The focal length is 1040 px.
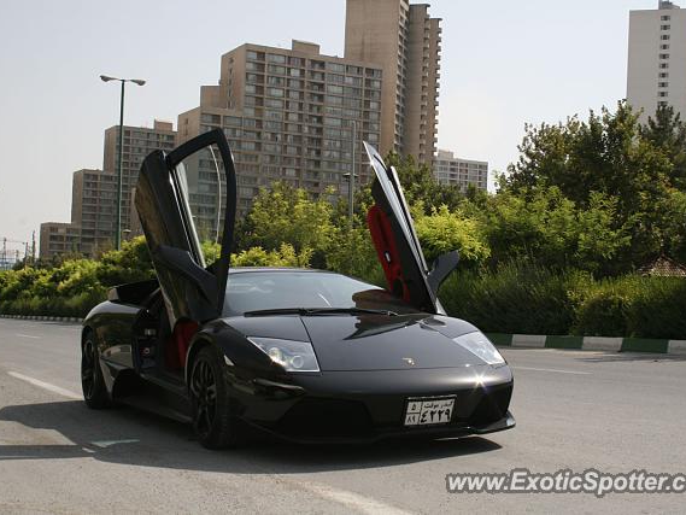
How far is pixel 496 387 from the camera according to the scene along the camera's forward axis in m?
5.83

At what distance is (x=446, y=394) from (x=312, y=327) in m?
0.92

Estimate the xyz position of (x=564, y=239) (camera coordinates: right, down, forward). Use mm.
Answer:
(5141, -419, 23972)

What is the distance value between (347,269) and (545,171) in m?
13.7

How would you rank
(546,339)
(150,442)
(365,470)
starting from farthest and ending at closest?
(546,339), (150,442), (365,470)

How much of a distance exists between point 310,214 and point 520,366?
206 ft

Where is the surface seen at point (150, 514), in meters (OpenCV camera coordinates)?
(-0.82, 1.09, 4.41)

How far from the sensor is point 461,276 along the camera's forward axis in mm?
25616

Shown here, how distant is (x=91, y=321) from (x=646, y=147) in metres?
35.7

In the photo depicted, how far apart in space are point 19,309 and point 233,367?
2685 inches

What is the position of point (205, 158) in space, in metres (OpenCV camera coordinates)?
(-0.97, -0.70, 7.33)

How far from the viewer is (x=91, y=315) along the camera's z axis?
8722 mm

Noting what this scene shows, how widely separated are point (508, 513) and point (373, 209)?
3568 millimetres

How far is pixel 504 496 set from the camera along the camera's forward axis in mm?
4666

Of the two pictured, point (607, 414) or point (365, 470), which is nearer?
point (365, 470)

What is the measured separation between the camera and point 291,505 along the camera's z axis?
4514mm

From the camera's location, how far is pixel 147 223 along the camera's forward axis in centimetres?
752

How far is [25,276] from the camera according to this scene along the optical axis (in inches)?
3005

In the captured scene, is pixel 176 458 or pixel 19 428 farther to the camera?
pixel 19 428

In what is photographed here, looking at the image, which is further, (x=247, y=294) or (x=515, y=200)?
(x=515, y=200)

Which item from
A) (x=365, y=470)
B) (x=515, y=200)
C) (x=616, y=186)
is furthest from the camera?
(x=616, y=186)

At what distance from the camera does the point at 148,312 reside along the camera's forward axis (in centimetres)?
760

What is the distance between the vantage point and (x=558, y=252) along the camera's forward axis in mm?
23910
